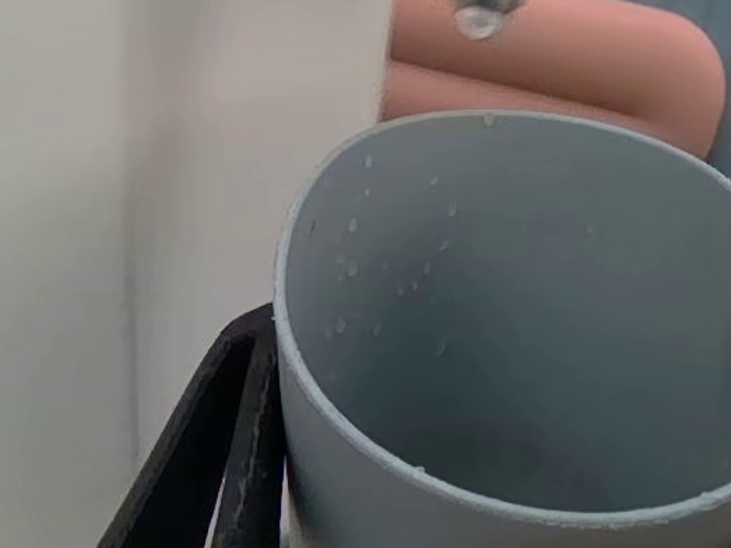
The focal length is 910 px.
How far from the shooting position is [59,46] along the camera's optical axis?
5.70 inches

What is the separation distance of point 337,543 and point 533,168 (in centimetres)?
6.9

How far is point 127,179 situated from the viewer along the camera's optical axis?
15.8cm

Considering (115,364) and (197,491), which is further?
(115,364)

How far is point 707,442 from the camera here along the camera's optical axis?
0.137 meters

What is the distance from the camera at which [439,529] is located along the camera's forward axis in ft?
0.315

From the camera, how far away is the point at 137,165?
158 millimetres

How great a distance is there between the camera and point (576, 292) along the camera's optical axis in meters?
0.153

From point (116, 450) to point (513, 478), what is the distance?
0.078 m

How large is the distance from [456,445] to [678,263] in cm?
5.7

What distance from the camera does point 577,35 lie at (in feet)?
3.523

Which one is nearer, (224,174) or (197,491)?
(197,491)

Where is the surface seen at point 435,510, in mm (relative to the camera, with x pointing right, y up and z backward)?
(8, -25, -95)

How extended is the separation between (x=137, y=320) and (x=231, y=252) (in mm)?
23

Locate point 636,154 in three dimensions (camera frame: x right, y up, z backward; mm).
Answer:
(42, 18, -139)

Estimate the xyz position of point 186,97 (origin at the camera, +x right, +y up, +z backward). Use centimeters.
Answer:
(-3.0, 3.0, -16.2)

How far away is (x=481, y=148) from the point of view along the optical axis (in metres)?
0.144

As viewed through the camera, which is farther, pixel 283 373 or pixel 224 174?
pixel 224 174

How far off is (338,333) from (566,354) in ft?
0.139

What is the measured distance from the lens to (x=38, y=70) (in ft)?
0.477

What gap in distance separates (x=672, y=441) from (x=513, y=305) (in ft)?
0.117
